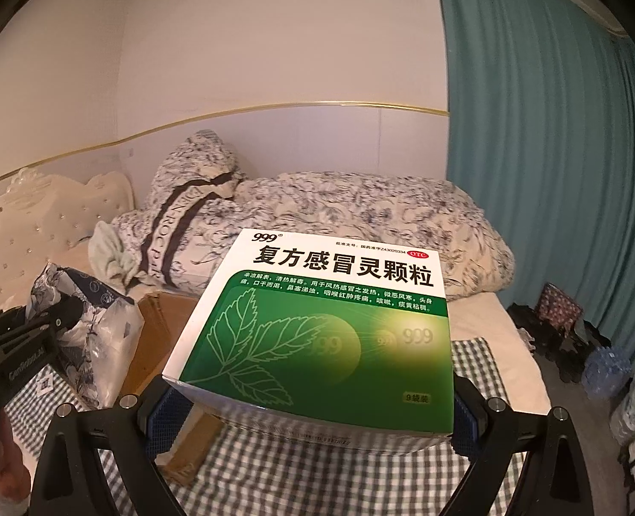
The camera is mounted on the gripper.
Question: What distance separates the point at (402,138) from the camera? Give it in cm.
Answer: 111.2 centimeters

Question: Quick one: depth of the point at (202,245)? Give it in cm.
Answer: 63.3 centimeters

Question: Say which is nearer to the lens: the point at (311,328) or the point at (105,188).
Answer: the point at (311,328)

Question: Quick check: how far is the point at (202,245) from the point at (233,348)? Give it in cm.
Answer: 62.1 centimeters

Question: Distance from camera to the point at (233,348): does it exceed 11 centimeters? (Y/N)
Answer: N

Question: Which is the more faraway one, the point at (490,170) or the point at (162,133)?
Answer: the point at (162,133)

